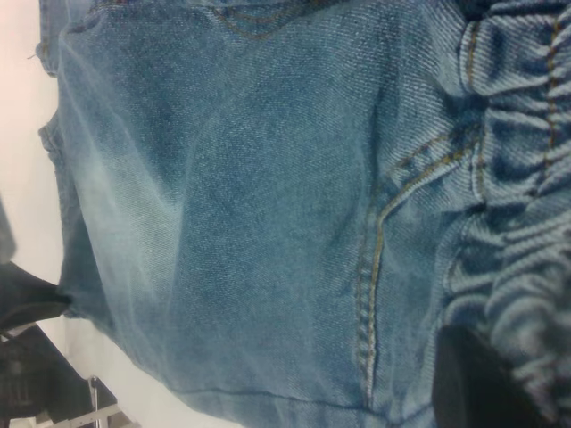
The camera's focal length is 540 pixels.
As seen in the photo, which lies farther from the camera: the point at column 341, row 176 or the point at column 183, row 232?
[a] the point at column 341, row 176
[b] the point at column 183, row 232
b

Depth to the point at column 223, row 361, please.
[a] 16.1 cm
[b] 48.4 cm
[c] 27.9 cm
[d] 84.1 cm
c

Looking from the camera, how much further away is the point at column 186, row 222 than the point at column 353, row 221?
[a] 5.0 cm
[b] 23.8 cm
[c] 14.2 cm
[d] 8.4 cm
d

What depth would a depth sensor at the camera report for the point at column 543, row 206?
[a] 6.8 cm
[b] 3.6 cm
[c] 13.0 cm
c

depth from camera for the point at column 249, row 89
[a] 21.9 cm
[b] 14.5 cm
[c] 33.2 cm
[d] 9.5 cm
a

How far is the point at column 249, row 89 located from the point at column 186, row 222?
[a] 31.3 cm
[b] 8.3 cm
[c] 16.1 cm
[d] 60.6 cm
b

how far apart the point at column 341, row 176 and the point at column 353, row 221
1.6 cm

